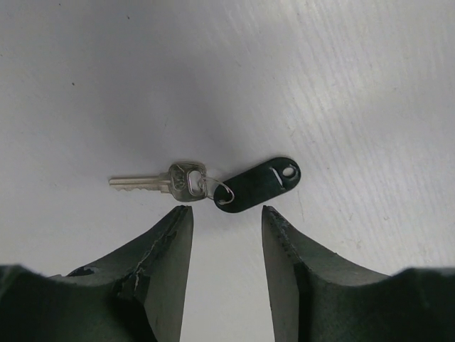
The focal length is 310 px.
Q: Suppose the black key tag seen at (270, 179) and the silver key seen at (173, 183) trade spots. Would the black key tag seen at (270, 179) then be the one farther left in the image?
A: yes
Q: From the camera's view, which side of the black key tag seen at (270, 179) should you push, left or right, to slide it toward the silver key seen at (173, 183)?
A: right
